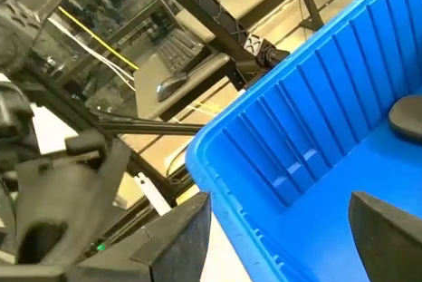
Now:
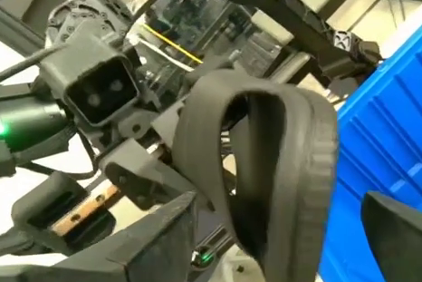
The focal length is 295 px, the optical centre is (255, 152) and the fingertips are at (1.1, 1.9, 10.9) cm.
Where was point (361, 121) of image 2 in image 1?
[268, 102]
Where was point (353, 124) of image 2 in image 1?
[261, 105]
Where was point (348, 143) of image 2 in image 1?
[255, 122]
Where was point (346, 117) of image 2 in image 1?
[253, 97]
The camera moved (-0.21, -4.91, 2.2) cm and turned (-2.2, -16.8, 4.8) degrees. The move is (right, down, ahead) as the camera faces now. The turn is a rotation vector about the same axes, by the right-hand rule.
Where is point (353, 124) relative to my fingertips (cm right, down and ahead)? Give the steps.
In image 1: (261, 105)
Lens distortion: small
With the camera's turn undone = (261, 105) rotated by (2.2, 16.8, -4.8) degrees = (346, 86)
Disparity in y = 86 − 124 = -38 px
Pixels from centre = 86 − 152 = -66 px
Depth = (focal length × move down − pixels from centre × move ahead) / disparity = (295 × (-4.91) − (-66) × 2.2) / (-38) = (-1448.45 − (-145.2)) / (-38) = -1303.25 / (-38) = 34.3 cm
Right of the camera = (x − centre x) × depth / focal length = (353 − 255) × 34.3 / 295 = 11.4 cm
Down from the camera = (y − centre y) × depth / focal length = (124 − 152) × 34.3 / 295 = -3.3 cm
From the fingertips = (right, down, depth) − fingertips = (11.4, -3.3, 34.3) − (1.1, 1.9, 10.9) = (10.3, -5.2, 23.4) cm
Would the fingertips close on that exact spot? no
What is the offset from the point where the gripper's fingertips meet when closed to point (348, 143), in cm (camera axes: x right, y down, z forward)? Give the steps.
In image 1: (255, 122)
Lens distortion: small
With the camera's turn undone = (255, 122) rotated by (2.2, 16.8, -4.8) degrees = (341, 105)
Disparity in y = 105 − 143 = -38 px
Pixels from centre = 105 − 152 = -47 px
Depth = (focal length × move down − pixels from centre × move ahead) / disparity = (295 × (-4.91) − (-47) × 2.2) / (-38) = (-1448.45 − (-103.4)) / (-38) = -1345.05 / (-38) = 35.4 cm
Right of the camera = (x − centre x) × depth / focal length = (348 − 255) × 35.4 / 295 = 11.2 cm
Down from the camera = (y − centre y) × depth / focal length = (143 − 152) × 35.4 / 295 = -1.1 cm
From the fingertips = (right, down, depth) − fingertips = (11.2, -1.1, 35.4) − (1.1, 1.9, 10.9) = (10.1, -3.0, 24.5) cm
Would the fingertips close on that exact spot? no
